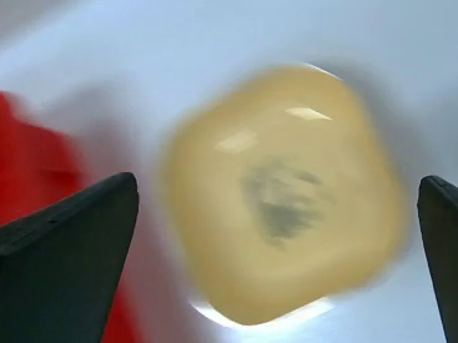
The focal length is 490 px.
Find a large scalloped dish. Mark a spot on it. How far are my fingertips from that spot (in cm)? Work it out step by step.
Where the fingertips would meet: at (275, 186), depth ≈ 14.9 cm
Large scalloped dish: at (285, 195), depth ≈ 32.3 cm
Ahead = object depth - fingertip depth = 32.3 - 14.9 = 17.4 cm
Right of the fingertips ≈ 0.0 cm
Down from the fingertips ≈ 2.8 cm
Total distance = sqrt(ahead^2 + right^2 + down^2) = sqrt(17.4^2 + 0.0^2 + 2.8^2) = 17.6 cm
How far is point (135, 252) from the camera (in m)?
0.342
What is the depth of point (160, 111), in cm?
35.7
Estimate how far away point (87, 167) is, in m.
0.363
